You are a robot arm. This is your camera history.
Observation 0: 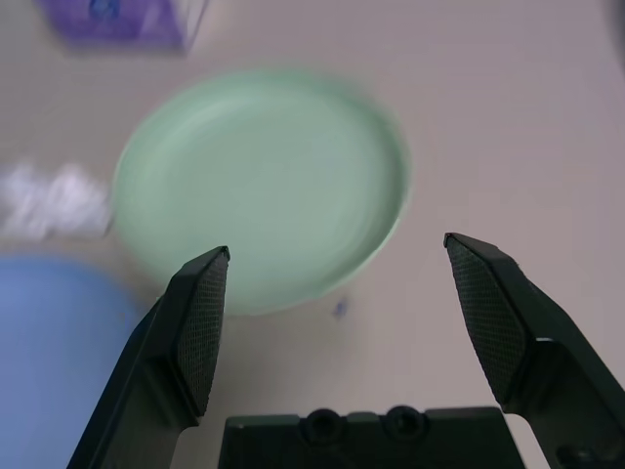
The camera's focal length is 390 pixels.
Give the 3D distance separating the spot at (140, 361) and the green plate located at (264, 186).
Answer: 194 mm
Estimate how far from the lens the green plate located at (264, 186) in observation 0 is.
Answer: 263 mm
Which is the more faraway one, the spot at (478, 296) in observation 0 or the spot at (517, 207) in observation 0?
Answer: the spot at (517, 207) in observation 0
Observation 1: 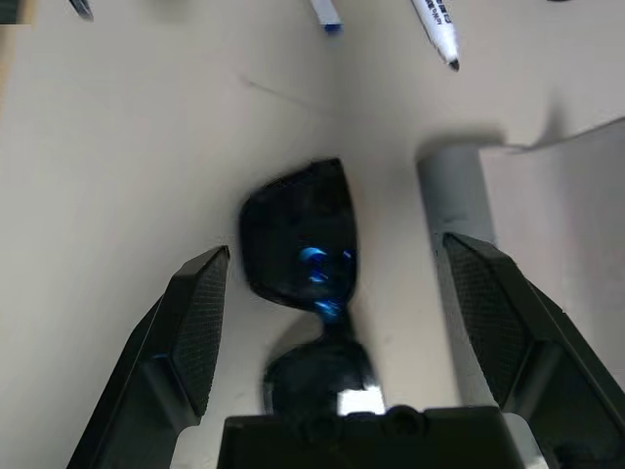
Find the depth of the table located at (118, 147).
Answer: 166 mm
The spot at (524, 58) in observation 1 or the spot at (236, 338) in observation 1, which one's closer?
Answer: the spot at (236, 338) in observation 1
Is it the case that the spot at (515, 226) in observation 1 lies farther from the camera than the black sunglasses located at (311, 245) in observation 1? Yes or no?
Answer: yes
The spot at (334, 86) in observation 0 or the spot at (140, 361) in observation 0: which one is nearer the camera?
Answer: the spot at (140, 361) in observation 0
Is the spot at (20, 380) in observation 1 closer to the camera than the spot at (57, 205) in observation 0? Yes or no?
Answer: yes
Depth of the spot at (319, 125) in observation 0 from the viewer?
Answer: 283 mm
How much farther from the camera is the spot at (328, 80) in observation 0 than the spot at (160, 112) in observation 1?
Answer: 110 mm
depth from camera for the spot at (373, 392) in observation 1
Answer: 176 mm
